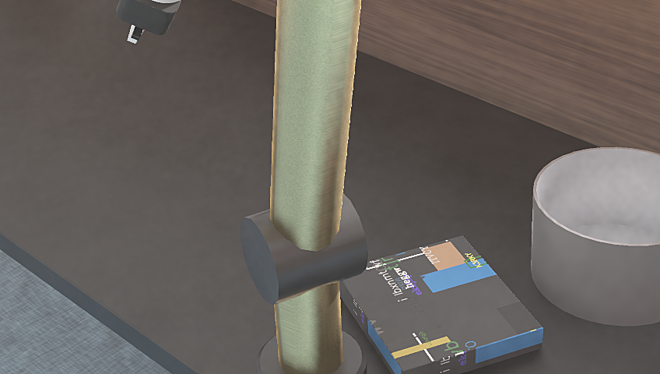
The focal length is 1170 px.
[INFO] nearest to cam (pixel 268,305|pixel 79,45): pixel 268,305
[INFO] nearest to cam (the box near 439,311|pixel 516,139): the box near 439,311
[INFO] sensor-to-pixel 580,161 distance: 1191 mm
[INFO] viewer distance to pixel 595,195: 1217 mm
